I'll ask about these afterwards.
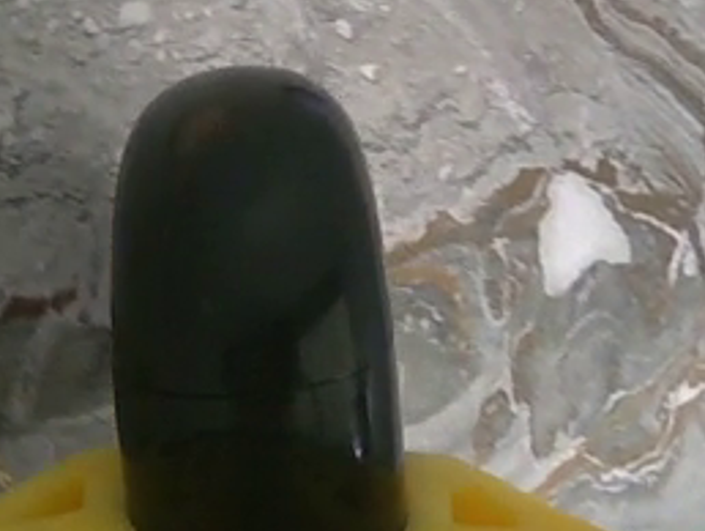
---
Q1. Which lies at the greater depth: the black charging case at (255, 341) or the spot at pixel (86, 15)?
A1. The spot at pixel (86, 15).

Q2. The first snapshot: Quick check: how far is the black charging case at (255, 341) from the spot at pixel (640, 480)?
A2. 0.126 metres.

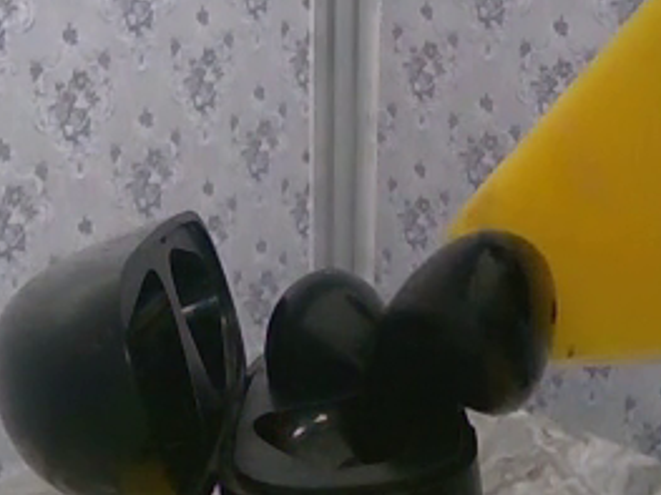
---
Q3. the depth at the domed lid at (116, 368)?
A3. 0.067 metres.

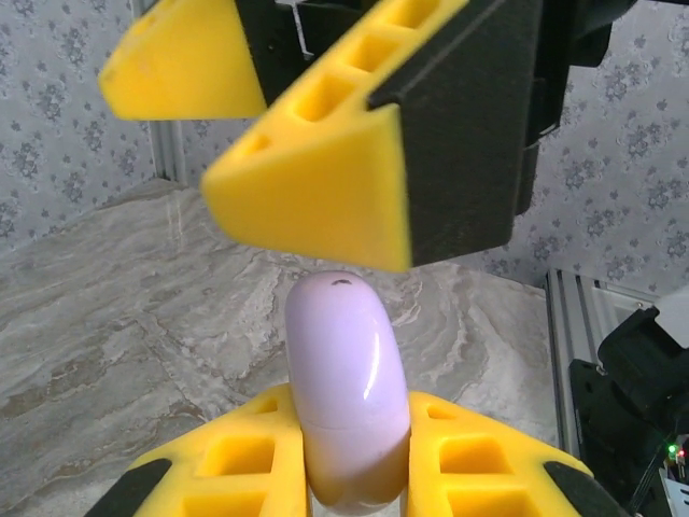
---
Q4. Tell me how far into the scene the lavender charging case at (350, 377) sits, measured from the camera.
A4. 0.069 metres.

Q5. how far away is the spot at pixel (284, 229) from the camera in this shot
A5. 0.081 metres.

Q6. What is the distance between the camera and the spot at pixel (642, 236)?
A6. 0.628 metres.

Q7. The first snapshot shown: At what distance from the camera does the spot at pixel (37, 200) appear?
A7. 0.115 metres.

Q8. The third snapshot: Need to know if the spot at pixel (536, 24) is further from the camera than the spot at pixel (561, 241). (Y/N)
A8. N.

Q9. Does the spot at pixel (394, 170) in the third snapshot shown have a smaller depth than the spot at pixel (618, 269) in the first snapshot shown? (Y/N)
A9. Y.

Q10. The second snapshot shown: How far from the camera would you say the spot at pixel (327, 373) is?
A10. 0.081 metres.

